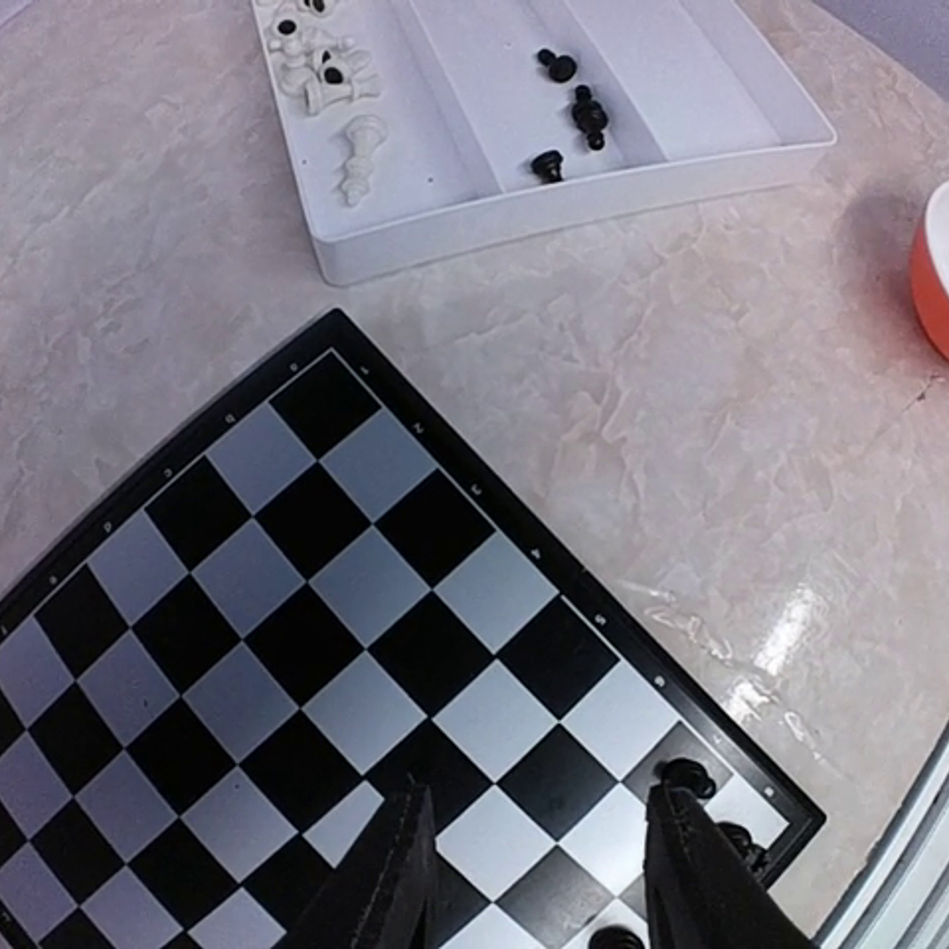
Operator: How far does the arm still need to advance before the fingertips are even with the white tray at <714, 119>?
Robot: Close to 0.333m.
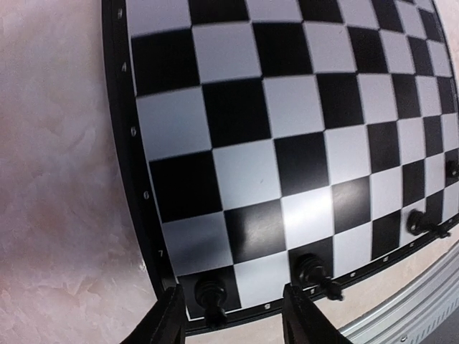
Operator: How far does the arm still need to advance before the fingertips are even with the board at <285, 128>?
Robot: Close to 0.064m.
